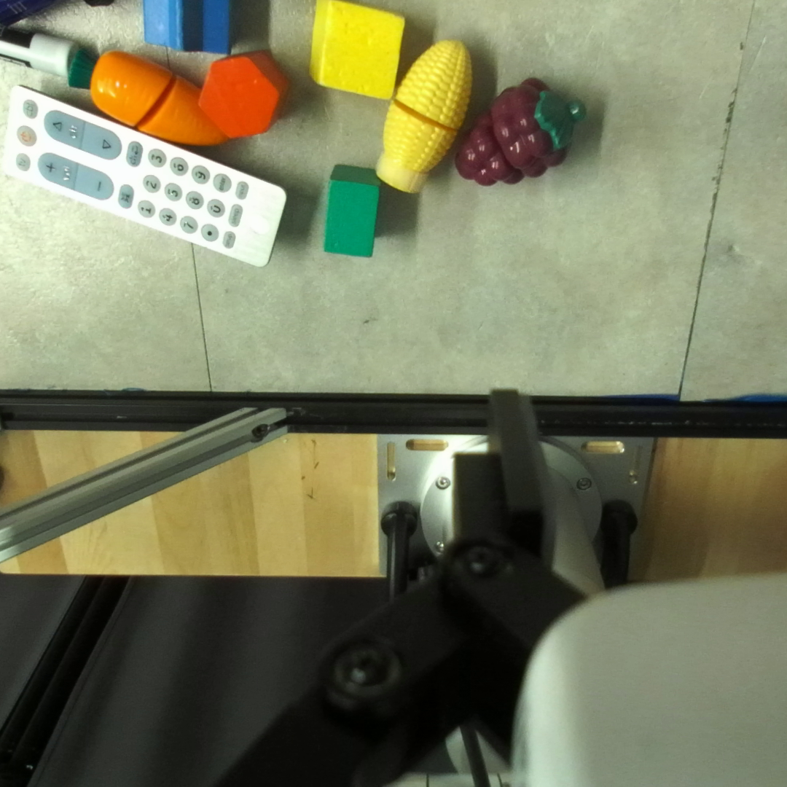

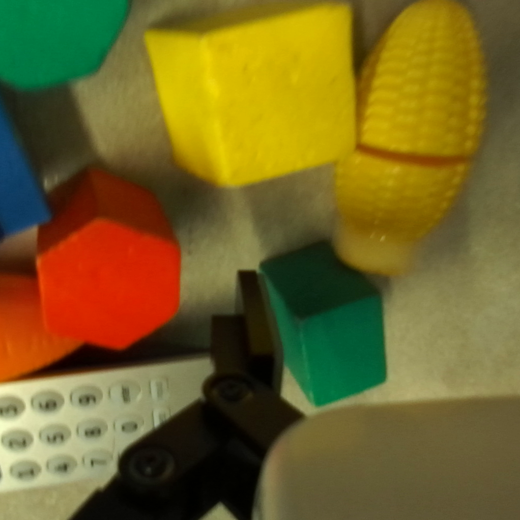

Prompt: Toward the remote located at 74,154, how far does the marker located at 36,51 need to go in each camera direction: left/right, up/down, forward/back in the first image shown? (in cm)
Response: 1.0 to the right, 4.6 down, 2.1 forward

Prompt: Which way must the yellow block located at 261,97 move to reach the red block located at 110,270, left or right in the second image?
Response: left

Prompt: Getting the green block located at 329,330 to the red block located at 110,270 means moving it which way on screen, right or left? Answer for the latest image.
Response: left

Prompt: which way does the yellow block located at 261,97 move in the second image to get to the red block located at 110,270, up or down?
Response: down

